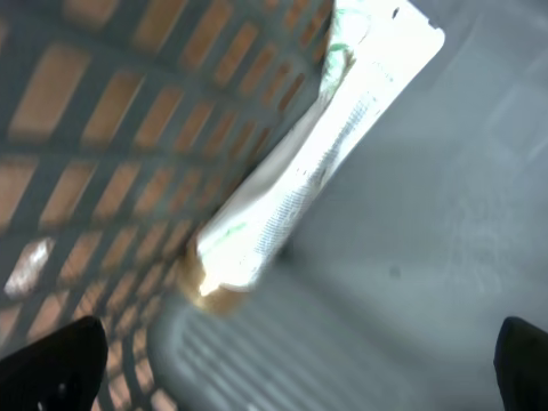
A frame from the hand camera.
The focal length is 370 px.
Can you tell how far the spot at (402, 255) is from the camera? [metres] 0.236 metres.
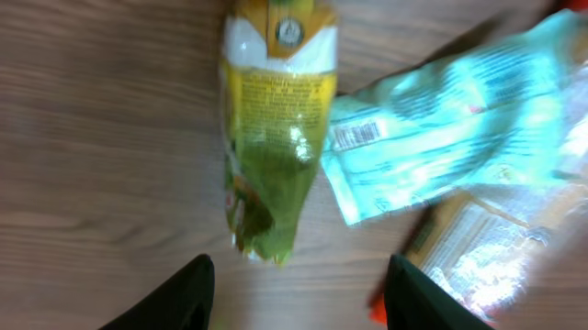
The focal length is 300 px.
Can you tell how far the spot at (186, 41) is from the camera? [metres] 0.159 metres.
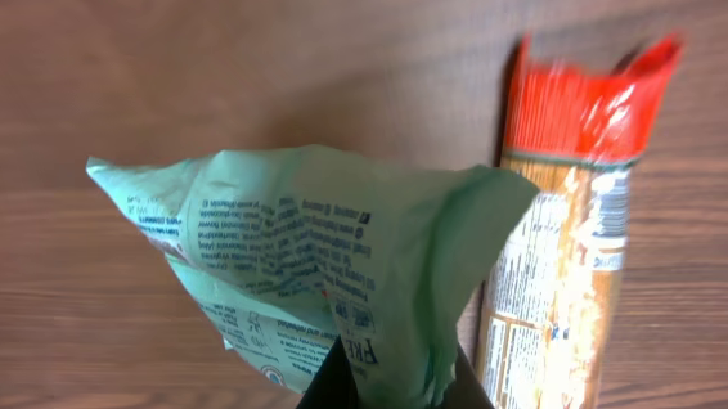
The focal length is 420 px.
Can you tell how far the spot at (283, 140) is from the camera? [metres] 0.270 metres.
